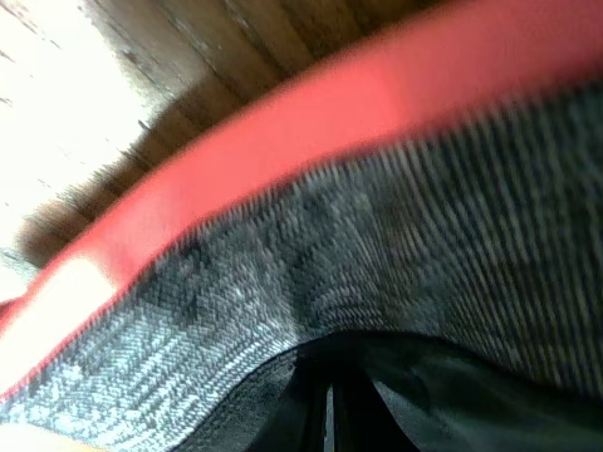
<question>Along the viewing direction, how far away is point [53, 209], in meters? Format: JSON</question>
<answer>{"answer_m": 0.065}</answer>
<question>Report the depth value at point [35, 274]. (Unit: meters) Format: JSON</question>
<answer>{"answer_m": 0.076}</answer>
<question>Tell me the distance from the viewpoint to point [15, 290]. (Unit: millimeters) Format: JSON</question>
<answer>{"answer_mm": 80}</answer>
